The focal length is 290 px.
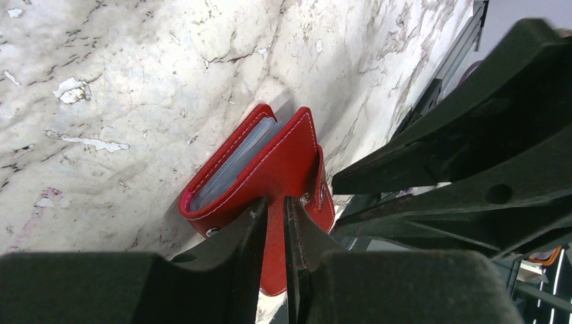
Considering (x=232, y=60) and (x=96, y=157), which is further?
(x=232, y=60)

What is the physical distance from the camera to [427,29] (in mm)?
320

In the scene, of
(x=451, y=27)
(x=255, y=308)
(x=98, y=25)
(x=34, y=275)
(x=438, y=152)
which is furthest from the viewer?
(x=451, y=27)

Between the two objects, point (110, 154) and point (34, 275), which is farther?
point (110, 154)

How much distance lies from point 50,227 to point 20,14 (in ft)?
0.20

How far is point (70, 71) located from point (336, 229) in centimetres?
13.4

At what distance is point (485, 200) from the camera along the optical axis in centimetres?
11.7

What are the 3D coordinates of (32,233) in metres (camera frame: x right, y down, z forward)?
(-0.078, 0.021, 0.088)

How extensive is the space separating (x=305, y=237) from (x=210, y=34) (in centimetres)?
8.6

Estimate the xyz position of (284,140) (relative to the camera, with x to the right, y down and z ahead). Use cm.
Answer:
(-0.2, -1.2, 14.4)

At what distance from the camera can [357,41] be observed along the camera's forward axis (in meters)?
0.21

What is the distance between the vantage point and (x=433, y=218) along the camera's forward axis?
14.6 centimetres

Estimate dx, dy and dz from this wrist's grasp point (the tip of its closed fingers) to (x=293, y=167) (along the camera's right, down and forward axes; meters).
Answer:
(0.010, -0.017, 0.009)

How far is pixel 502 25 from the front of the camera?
0.51 meters

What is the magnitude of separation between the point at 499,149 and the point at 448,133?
0.097ft

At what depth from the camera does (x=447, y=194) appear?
12.9cm

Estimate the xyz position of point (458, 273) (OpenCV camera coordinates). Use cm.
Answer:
(1.9, 1.2, 3.2)

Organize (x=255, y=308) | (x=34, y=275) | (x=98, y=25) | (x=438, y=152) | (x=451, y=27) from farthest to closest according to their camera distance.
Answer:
(x=451, y=27)
(x=438, y=152)
(x=255, y=308)
(x=98, y=25)
(x=34, y=275)

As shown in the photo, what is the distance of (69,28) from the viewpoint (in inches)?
3.17

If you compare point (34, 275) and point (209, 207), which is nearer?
point (34, 275)

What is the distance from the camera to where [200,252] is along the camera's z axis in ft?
0.26

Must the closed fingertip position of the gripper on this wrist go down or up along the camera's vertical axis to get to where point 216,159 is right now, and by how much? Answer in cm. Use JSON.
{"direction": "up", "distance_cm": 2.1}

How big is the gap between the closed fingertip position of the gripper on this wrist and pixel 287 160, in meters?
0.02

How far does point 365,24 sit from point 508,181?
0.487 feet

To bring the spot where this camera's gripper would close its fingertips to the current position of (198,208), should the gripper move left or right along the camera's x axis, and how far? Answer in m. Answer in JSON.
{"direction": "left", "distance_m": 0.032}

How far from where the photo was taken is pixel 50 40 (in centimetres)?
7.8

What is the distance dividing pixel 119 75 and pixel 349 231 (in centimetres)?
12.7
